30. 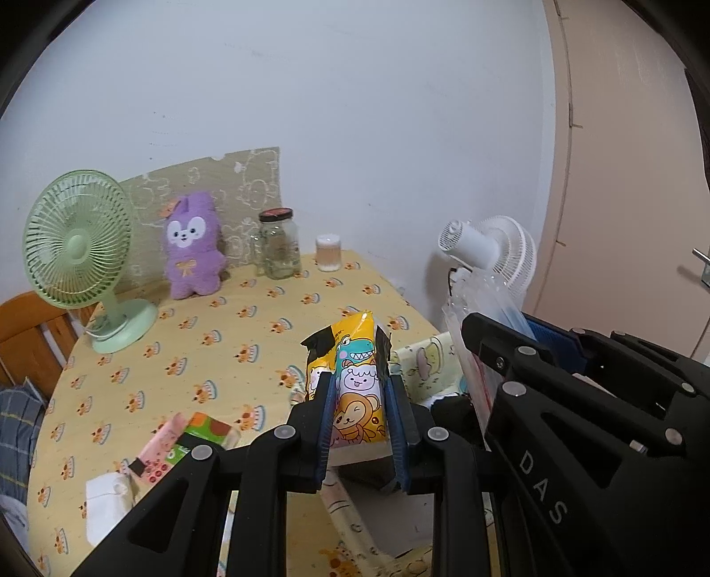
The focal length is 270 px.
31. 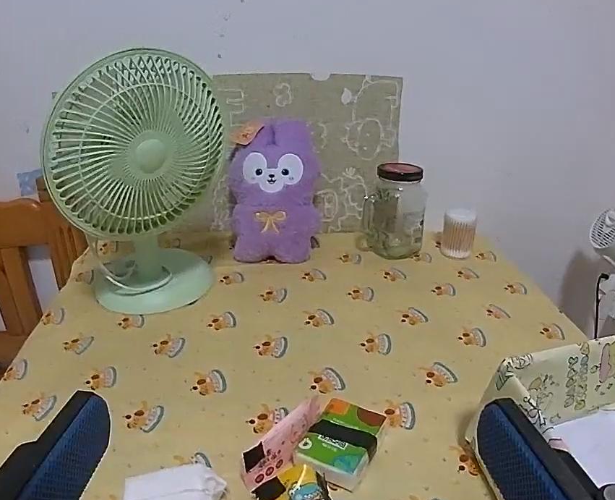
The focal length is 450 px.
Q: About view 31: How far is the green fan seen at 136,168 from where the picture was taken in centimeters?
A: 42.8 cm
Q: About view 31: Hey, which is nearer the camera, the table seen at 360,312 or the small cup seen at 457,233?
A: the table
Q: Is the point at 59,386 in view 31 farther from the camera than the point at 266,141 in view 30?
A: no
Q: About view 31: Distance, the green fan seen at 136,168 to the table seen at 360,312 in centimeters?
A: 31.7 cm
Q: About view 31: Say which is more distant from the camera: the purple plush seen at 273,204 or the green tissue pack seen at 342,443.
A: the purple plush
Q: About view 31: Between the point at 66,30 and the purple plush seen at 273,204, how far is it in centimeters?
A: 46.1 cm
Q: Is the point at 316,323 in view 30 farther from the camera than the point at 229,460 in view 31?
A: yes
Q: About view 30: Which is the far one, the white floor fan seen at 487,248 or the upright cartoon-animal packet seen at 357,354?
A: the white floor fan
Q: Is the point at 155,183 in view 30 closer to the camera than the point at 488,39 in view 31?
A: yes
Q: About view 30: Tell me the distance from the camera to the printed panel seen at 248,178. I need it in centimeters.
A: 52.8 cm
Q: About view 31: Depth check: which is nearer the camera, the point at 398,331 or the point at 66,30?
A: the point at 398,331
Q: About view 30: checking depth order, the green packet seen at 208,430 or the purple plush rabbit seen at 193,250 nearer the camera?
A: the green packet
